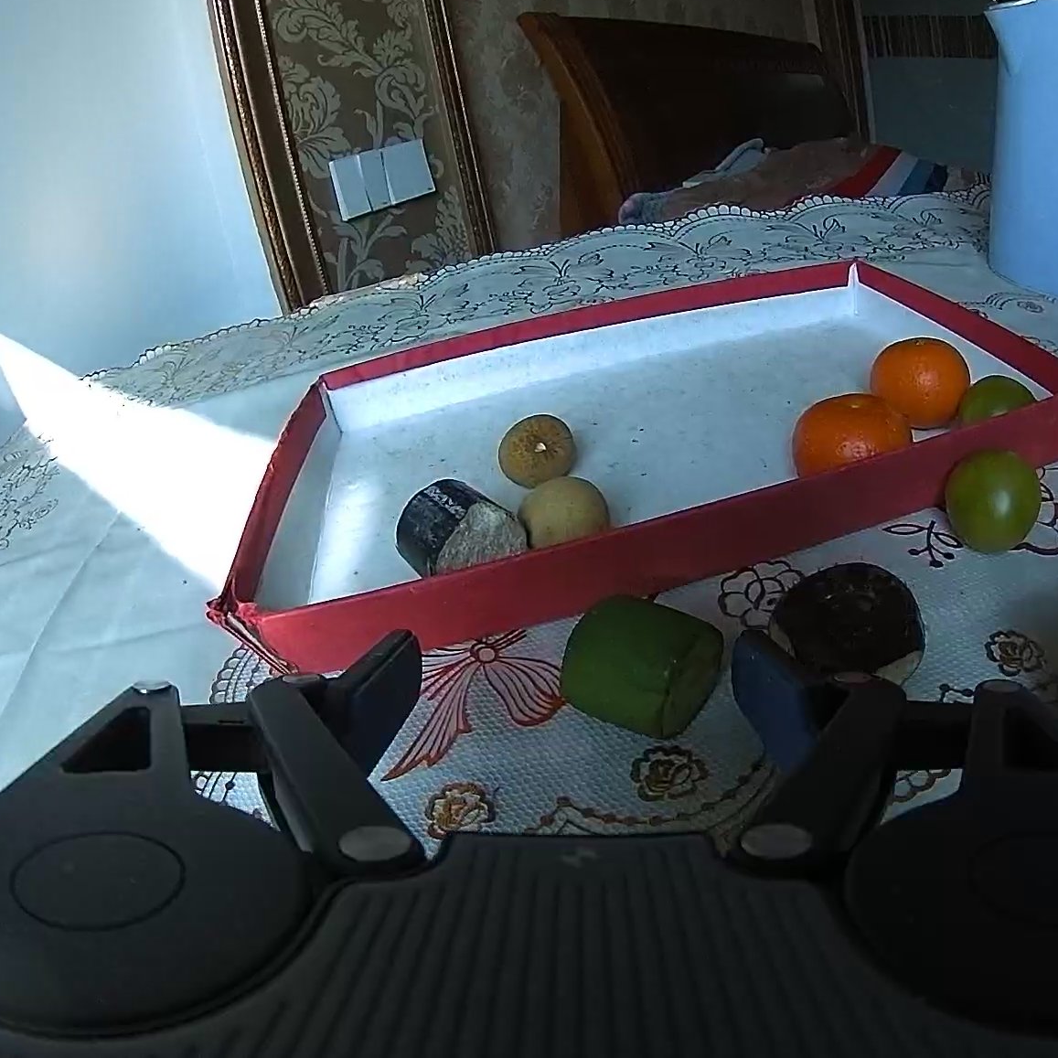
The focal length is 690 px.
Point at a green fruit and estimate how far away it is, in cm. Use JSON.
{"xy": [994, 494], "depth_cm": 18.6}
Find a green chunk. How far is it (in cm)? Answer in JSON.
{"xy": [643, 663], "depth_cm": 15.5}
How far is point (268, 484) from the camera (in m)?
0.25
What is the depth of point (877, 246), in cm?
52.1
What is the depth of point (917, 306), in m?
0.32
